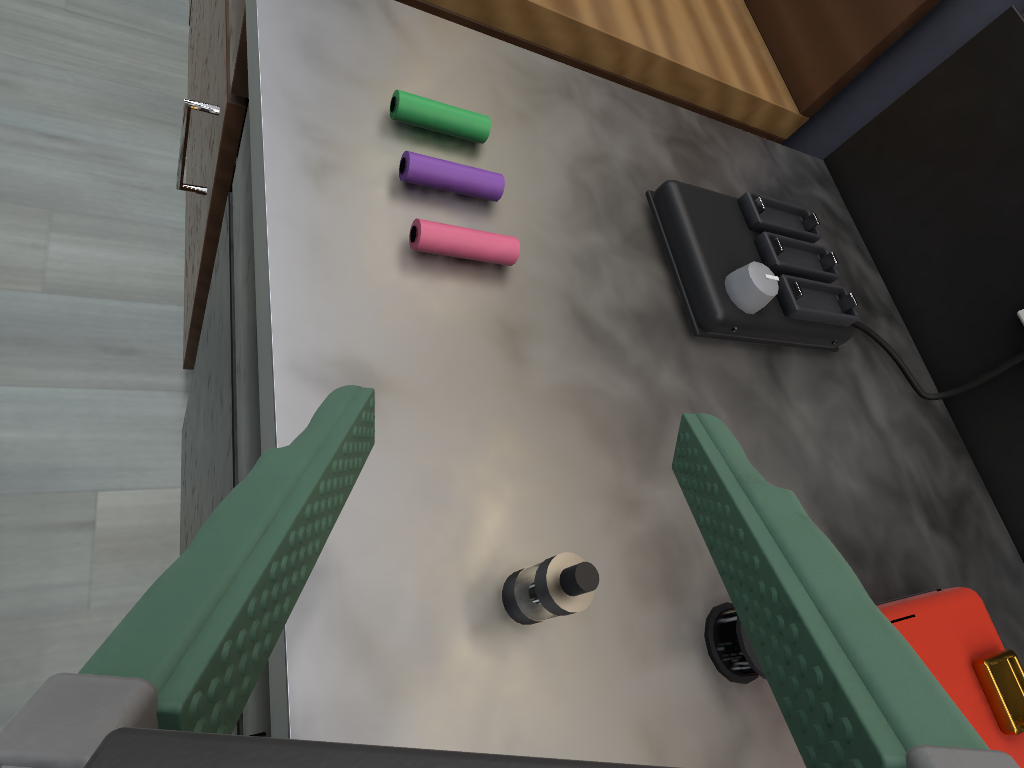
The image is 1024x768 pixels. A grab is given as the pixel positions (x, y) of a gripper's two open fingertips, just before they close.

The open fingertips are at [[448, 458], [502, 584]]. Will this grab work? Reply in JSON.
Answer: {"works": false, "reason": "finger_hits_object"}

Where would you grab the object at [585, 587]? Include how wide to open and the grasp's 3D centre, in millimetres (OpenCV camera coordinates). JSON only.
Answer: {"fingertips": [[529, 538], [562, 644]], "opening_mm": 47, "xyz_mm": [15, 92, 279]}

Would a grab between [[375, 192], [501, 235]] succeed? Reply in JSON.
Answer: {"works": false, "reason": "misses"}

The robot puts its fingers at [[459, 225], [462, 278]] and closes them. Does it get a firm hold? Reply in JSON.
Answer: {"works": true}

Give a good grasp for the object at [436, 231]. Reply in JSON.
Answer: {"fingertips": [[395, 228], [521, 272]]}

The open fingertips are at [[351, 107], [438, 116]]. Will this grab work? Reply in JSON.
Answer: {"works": false, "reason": "finger_hits_object"}

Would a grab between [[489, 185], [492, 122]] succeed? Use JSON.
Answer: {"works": false, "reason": "slips"}

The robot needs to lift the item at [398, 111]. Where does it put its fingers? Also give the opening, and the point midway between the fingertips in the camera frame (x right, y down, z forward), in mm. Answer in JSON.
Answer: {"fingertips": [[374, 102], [494, 140]], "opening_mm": 85, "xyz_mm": [-49, -171, 408]}

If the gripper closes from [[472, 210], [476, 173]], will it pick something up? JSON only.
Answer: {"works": true}

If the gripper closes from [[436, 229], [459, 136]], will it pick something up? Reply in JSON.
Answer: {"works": false, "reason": "blocked"}

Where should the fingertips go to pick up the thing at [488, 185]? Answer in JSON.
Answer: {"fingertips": [[441, 216], [455, 158]]}

